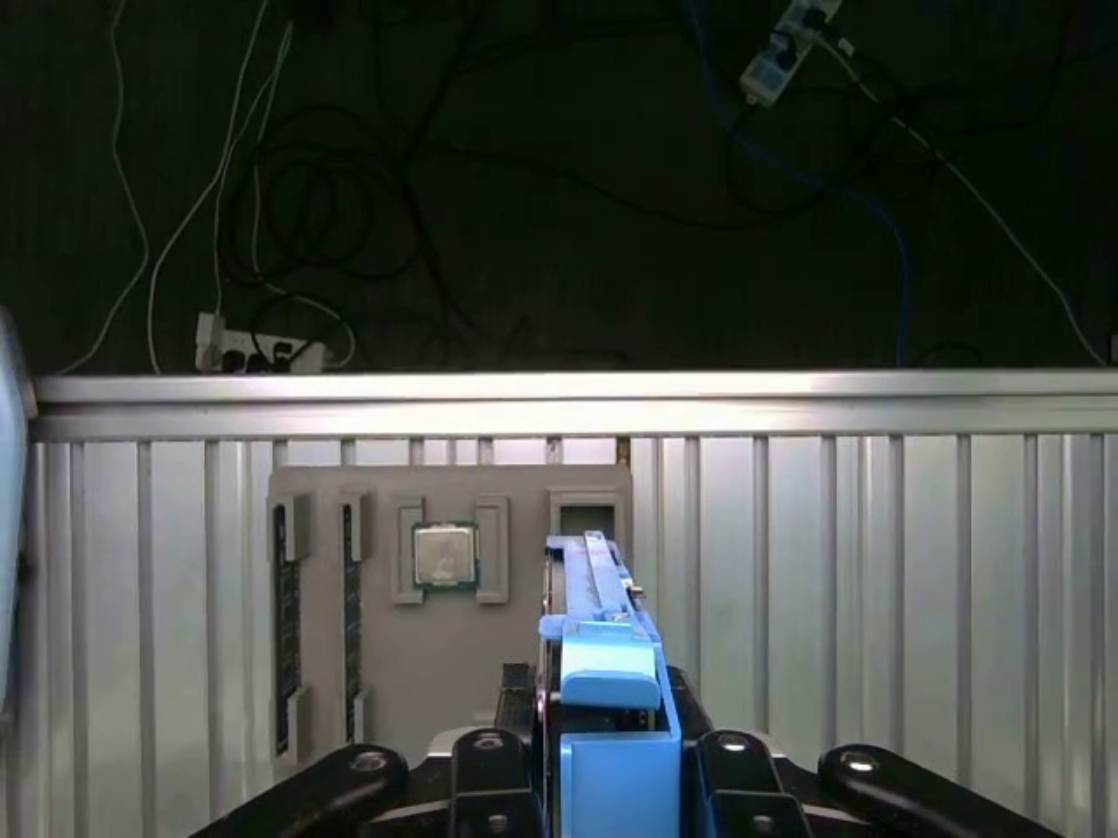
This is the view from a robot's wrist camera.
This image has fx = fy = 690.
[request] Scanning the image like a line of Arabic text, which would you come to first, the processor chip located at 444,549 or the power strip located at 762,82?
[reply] The power strip.
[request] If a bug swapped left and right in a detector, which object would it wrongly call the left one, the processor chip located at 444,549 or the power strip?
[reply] The power strip.
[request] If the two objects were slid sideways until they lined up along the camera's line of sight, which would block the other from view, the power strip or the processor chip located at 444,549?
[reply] The processor chip.
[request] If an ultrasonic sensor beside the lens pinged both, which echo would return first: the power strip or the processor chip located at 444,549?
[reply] The processor chip.
